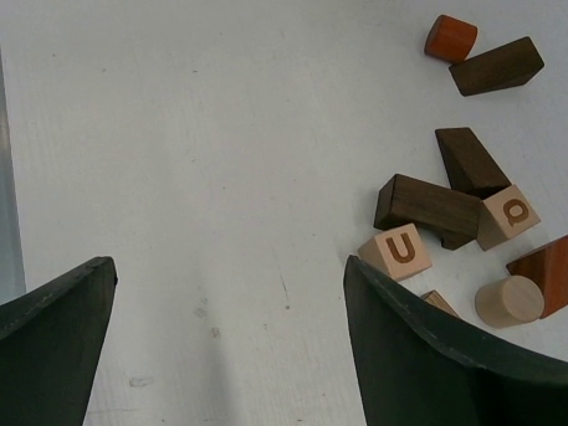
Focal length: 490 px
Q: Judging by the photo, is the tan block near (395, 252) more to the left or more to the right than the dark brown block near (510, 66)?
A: Left
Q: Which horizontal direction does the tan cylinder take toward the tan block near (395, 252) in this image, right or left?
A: Left
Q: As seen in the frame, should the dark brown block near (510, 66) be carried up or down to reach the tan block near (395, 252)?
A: Down
